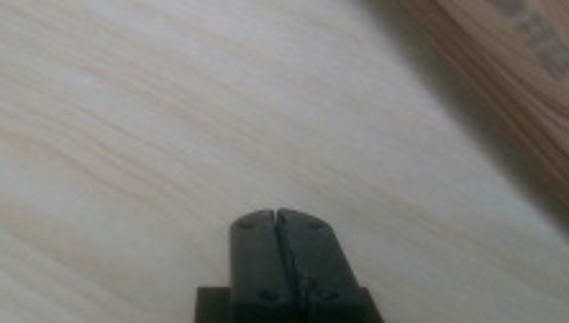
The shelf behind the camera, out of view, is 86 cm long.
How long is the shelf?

The shelf is 86 cm long.

Estimate the distance from the camera to the point at (157, 144). In mm, please.

Looking through the camera, the point at (157, 144) is about 132 mm away.

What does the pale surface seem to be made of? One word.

Wood

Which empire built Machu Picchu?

The Inca Empire

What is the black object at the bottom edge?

It is the robot's gripper, with two black fingers.

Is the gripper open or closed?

The gripper is closed, or very nearly so.

